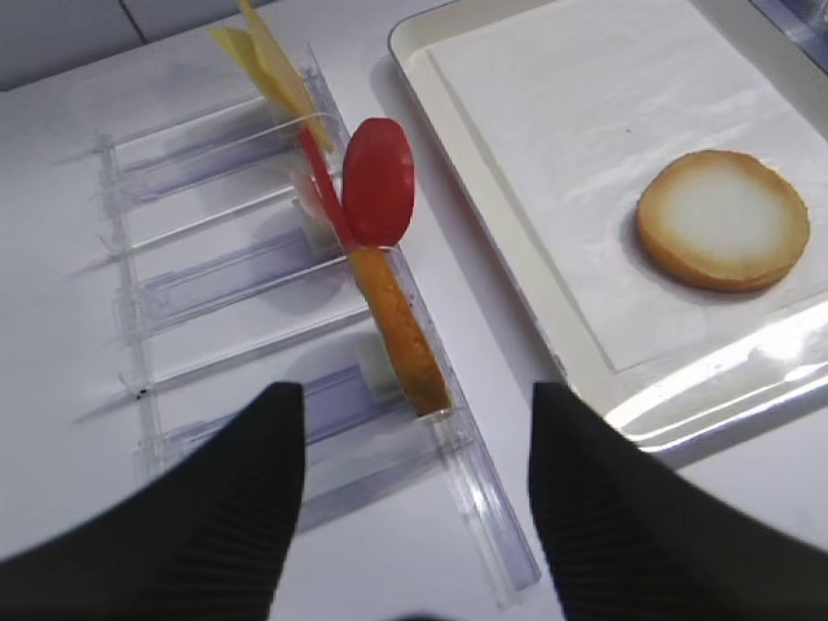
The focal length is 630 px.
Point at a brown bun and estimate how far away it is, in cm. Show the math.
Pixel: (722, 223)
Edges: (658, 175), (786, 271)
Apparent size = sqrt((786 - 658)**2 + (271 - 175)**2) = 160 px
True size ~ 9.3 cm
Depth = focal length * true size / apparent size = 630 * 9.3 / 160 = 36.6 cm
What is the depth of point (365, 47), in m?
0.514
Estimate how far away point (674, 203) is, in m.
0.391
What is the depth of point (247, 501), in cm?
8.6
